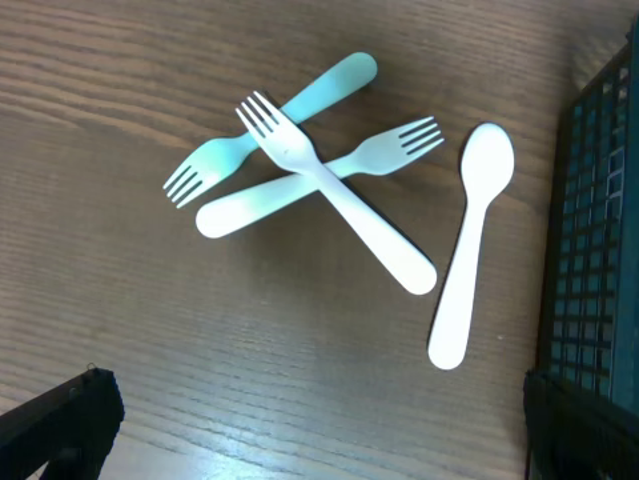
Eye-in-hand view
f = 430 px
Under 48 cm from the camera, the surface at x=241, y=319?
yes
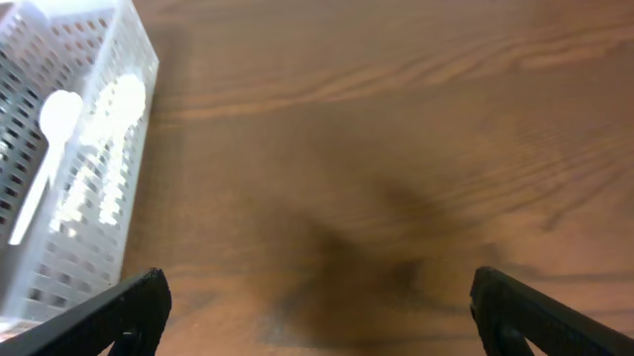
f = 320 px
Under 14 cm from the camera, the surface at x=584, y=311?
no
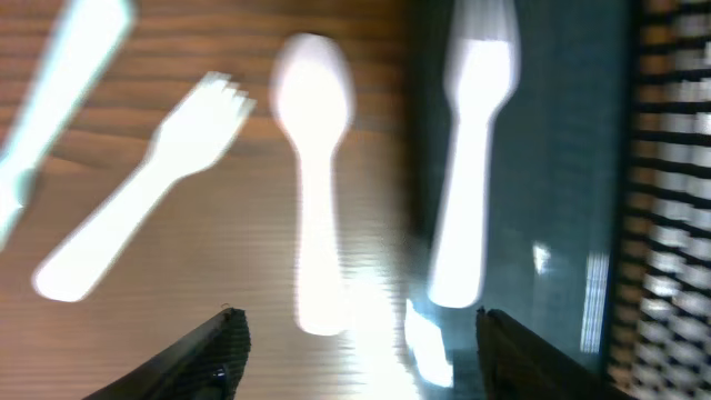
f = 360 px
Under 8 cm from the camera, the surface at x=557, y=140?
no
